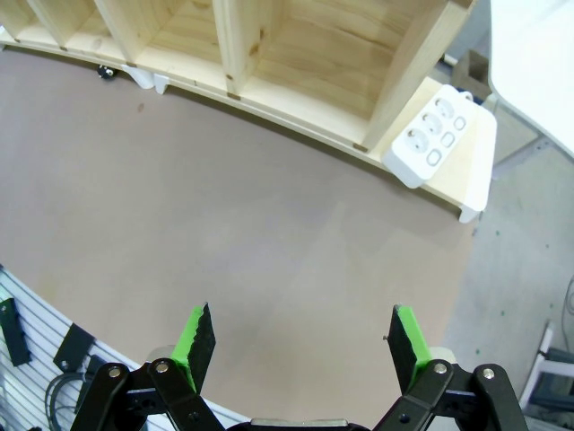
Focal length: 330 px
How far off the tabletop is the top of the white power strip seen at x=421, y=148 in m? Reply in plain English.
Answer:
Its top is 0.097 m up.
